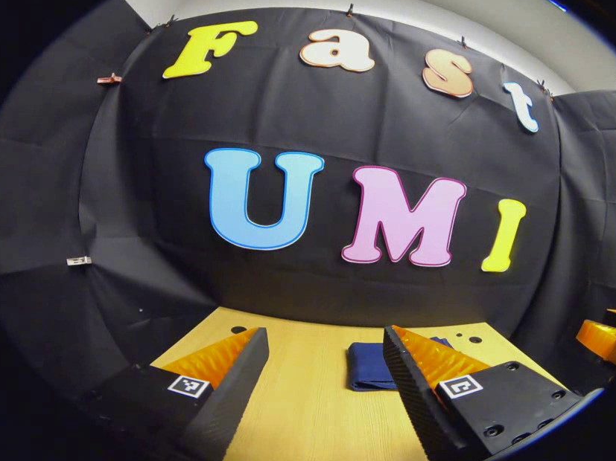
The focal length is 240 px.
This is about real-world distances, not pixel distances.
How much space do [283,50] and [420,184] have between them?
54.8 cm

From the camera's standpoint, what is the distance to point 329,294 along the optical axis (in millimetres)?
641

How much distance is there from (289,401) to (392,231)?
0.510 metres

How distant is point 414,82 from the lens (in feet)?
1.500

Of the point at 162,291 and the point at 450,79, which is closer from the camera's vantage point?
the point at 450,79

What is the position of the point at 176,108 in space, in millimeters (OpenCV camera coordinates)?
(-376, -377, 506)

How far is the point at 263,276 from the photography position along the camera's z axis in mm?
638

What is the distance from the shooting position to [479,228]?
0.561m

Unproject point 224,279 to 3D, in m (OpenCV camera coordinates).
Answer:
(-0.244, 0.163, 0.650)

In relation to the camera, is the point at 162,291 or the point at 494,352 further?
the point at 162,291

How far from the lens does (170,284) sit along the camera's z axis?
0.656m

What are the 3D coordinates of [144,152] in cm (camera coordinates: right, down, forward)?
(-48.3, -24.9, 54.3)

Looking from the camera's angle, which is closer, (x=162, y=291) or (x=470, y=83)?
(x=470, y=83)

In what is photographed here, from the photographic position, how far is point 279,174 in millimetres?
552

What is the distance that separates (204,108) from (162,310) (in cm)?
71.1

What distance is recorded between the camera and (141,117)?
50.8cm

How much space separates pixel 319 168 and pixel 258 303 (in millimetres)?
466

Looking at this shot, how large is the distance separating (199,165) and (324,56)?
457 millimetres

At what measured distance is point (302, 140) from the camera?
1.718 feet

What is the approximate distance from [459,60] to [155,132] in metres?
0.915

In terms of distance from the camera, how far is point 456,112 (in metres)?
0.471
